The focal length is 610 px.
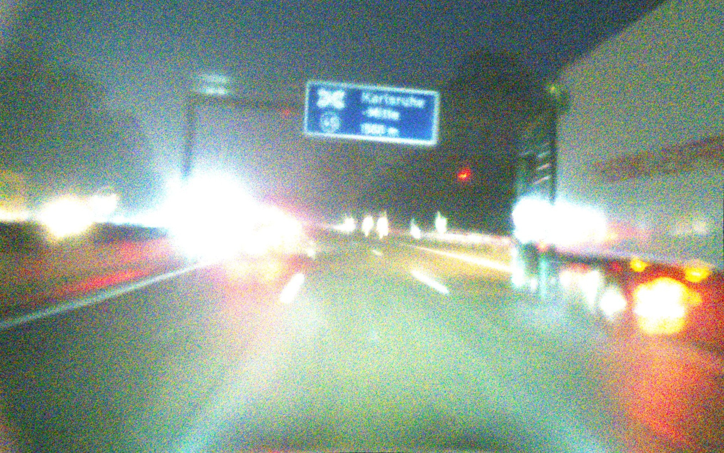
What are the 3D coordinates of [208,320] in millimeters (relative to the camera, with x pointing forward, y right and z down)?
(9828, -2574, 1500)

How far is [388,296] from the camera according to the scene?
13432 millimetres

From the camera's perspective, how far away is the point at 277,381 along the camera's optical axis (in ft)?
19.9

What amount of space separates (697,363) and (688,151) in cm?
219

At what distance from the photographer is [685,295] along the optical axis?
684cm

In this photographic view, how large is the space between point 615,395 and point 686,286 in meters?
1.95

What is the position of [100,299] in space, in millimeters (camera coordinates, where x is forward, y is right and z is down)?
(12572, -5523, 1507)

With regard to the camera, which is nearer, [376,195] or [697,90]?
[697,90]

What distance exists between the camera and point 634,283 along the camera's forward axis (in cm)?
804

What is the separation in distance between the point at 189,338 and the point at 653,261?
6020mm

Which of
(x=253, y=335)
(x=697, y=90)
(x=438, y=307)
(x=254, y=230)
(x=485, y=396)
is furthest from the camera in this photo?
(x=254, y=230)

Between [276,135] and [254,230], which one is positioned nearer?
[254,230]

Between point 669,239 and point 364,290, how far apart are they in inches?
315

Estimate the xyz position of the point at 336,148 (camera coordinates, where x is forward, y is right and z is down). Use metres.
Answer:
(29.85, -1.54, -3.47)

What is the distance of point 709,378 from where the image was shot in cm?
553

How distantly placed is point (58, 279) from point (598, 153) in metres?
11.4

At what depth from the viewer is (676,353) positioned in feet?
22.1

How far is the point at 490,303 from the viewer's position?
473 inches

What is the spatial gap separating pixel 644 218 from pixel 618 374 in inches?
88.3

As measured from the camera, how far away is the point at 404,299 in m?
12.7

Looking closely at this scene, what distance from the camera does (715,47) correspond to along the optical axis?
6.23 meters

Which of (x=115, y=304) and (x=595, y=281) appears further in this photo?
(x=115, y=304)

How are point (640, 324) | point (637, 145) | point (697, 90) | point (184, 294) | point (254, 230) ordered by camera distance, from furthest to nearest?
point (254, 230) > point (184, 294) > point (637, 145) > point (640, 324) > point (697, 90)
